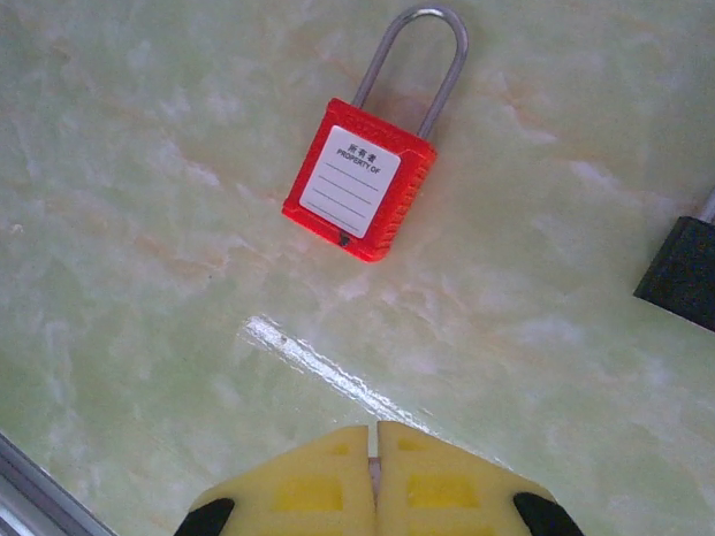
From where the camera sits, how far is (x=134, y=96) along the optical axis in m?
0.205

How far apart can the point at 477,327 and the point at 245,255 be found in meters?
0.100

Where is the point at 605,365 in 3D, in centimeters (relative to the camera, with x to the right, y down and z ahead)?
(8.4, 3.3, 15.0)

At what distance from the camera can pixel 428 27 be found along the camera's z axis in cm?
16.0

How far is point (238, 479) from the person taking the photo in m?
0.067

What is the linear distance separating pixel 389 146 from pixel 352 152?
13 mm

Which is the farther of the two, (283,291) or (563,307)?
(283,291)

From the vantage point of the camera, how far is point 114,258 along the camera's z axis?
0.217m

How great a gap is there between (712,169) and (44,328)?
300 millimetres

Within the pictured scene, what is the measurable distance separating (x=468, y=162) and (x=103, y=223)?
0.173m

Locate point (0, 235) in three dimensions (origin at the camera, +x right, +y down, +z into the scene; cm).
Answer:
(-19.2, -1.8, 24.2)

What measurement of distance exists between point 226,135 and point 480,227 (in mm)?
112

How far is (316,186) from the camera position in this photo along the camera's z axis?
0.516 ft

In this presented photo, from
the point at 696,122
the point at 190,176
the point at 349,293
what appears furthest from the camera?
the point at 190,176

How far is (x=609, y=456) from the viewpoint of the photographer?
0.152 m

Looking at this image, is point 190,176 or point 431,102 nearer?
point 431,102

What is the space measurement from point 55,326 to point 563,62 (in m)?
0.261

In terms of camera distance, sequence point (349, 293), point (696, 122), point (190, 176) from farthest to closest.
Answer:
1. point (190, 176)
2. point (349, 293)
3. point (696, 122)

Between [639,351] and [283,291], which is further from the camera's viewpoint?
[283,291]

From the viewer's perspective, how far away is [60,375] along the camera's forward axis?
23.6 cm

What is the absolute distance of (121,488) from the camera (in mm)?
229

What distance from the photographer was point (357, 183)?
152 millimetres

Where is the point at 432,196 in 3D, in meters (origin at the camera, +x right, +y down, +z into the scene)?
(0.027, -0.026, 0.164)
